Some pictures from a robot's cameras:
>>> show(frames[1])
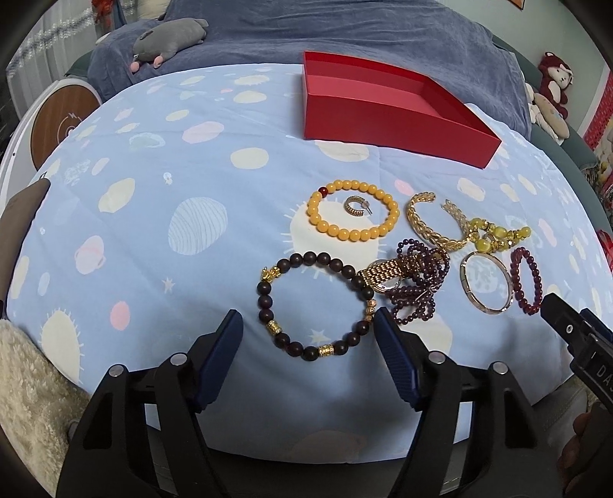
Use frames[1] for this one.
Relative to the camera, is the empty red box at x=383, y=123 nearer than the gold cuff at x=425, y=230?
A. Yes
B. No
B. No
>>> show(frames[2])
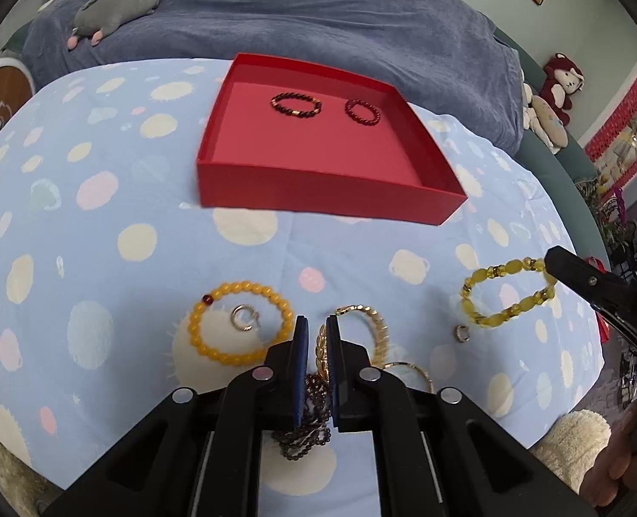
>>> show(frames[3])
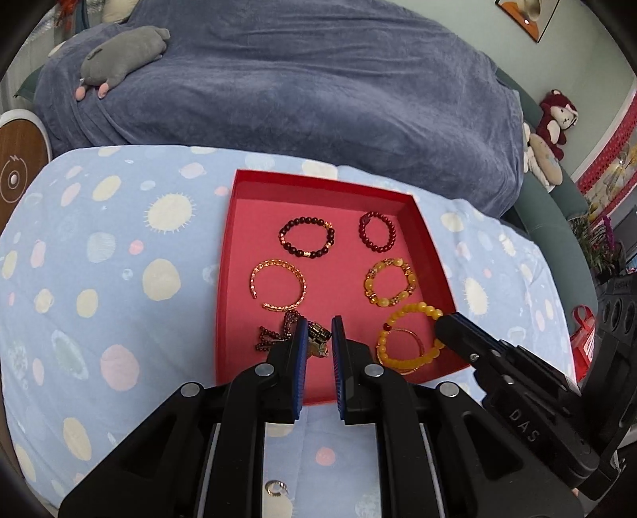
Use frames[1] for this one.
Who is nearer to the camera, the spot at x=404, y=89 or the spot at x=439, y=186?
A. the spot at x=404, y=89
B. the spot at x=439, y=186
B. the spot at x=439, y=186
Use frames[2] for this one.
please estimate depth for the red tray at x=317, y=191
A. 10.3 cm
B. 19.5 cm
B. 19.5 cm
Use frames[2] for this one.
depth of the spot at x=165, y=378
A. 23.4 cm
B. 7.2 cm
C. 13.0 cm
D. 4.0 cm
C. 13.0 cm
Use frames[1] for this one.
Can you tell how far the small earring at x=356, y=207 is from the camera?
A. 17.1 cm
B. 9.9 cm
A. 17.1 cm
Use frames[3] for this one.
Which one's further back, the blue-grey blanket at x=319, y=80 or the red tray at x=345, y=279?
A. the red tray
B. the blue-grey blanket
B. the blue-grey blanket
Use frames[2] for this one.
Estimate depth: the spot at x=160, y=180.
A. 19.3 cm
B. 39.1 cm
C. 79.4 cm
A. 19.3 cm
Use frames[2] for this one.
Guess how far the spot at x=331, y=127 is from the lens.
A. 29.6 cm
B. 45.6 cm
A. 29.6 cm
